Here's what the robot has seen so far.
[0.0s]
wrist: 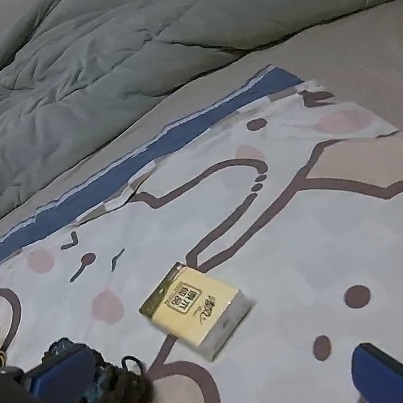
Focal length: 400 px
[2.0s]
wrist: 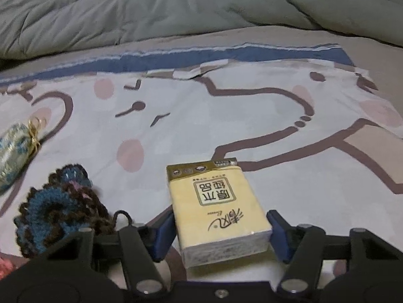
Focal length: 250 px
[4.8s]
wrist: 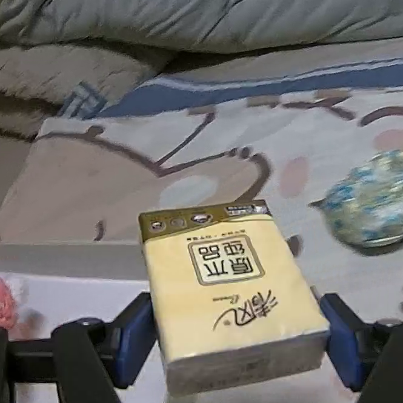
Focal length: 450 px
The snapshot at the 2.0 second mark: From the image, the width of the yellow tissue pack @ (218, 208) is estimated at 4 centimeters.
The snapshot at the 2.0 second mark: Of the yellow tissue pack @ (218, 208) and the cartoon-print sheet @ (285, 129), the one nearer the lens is the yellow tissue pack.
